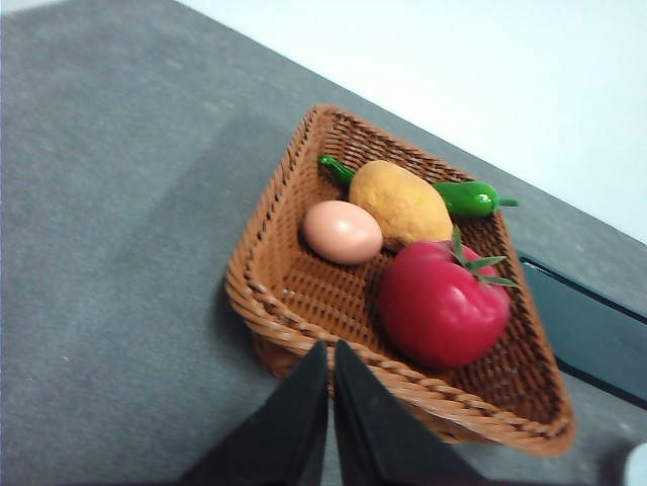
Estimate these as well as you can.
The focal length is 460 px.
Nearer to the end effector: the wicker basket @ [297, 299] or the red tomato?
=> red tomato
So is the green pepper @ [468, 199] left of the fingers, or right of them?
=> right
Would the green pepper @ [468, 199] remain out ahead of the end effector after it moves 50 cm forward?
=> No
